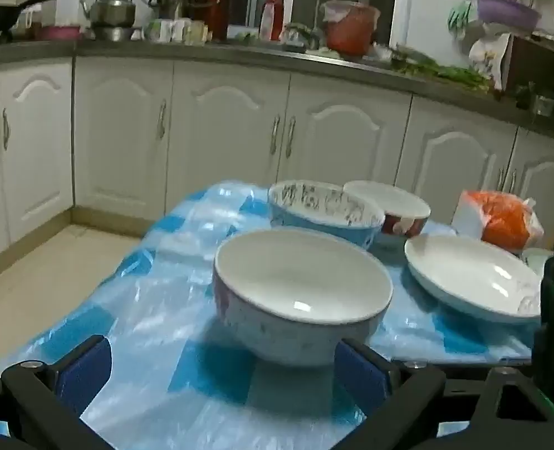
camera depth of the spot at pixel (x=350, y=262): 30 centimeters.
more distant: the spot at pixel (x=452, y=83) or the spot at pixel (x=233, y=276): The spot at pixel (x=452, y=83).
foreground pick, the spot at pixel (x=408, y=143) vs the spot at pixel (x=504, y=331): The spot at pixel (x=504, y=331).
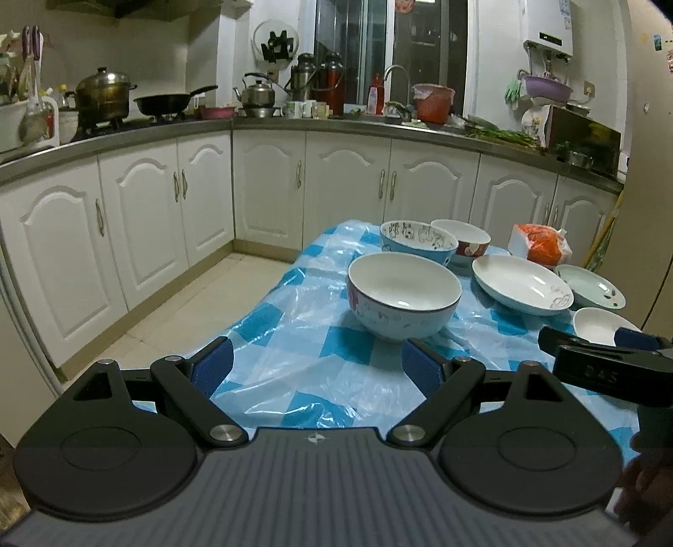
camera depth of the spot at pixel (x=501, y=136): 111 centimeters.
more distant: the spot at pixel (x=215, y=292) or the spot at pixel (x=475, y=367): The spot at pixel (x=215, y=292).
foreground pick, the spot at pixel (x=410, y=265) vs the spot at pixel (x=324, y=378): The spot at pixel (x=324, y=378).
